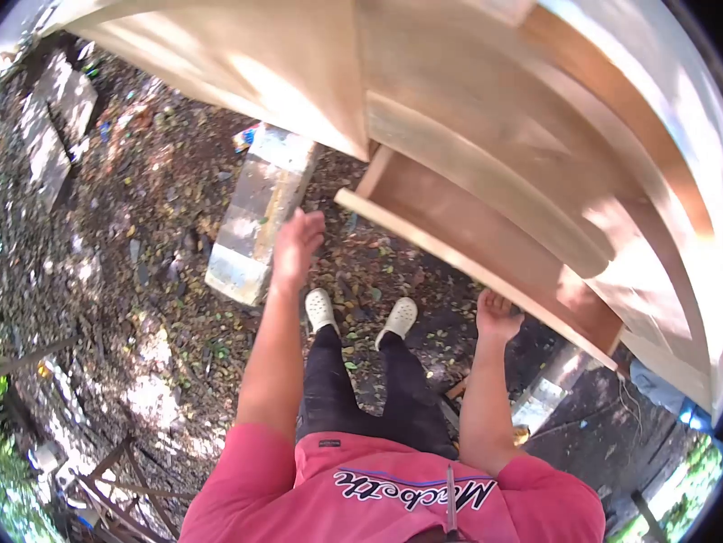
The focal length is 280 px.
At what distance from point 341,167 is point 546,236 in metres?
0.900

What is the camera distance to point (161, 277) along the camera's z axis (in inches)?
46.44

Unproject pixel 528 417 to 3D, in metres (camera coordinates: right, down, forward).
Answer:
(0.695, 0.590, 0.870)

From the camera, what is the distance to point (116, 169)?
1055 mm

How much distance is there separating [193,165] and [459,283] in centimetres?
139.7

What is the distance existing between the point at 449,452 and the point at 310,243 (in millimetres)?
557

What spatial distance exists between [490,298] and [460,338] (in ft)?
2.410

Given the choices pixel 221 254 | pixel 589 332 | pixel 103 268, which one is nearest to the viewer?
pixel 589 332

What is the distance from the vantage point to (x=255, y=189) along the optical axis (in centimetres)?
77.6

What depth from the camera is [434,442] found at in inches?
20.19

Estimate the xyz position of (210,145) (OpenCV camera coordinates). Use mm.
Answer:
(-713, -610, 1089)

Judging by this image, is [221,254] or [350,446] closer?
[350,446]

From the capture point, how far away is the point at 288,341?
42.0 cm

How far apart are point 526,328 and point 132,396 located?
250.6 centimetres

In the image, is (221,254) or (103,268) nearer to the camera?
(221,254)

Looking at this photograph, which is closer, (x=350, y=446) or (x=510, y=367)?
(x=350, y=446)

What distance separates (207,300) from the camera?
1.202 metres

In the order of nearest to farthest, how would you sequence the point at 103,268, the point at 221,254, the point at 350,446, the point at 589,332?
the point at 350,446 < the point at 589,332 < the point at 221,254 < the point at 103,268

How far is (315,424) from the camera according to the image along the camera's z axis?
0.560 metres

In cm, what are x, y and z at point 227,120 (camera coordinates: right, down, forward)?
(-62.8, -72.4, 107.2)

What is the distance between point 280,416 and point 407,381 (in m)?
0.432

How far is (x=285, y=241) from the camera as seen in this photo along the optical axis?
1.500 feet

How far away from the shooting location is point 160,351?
1.250 meters
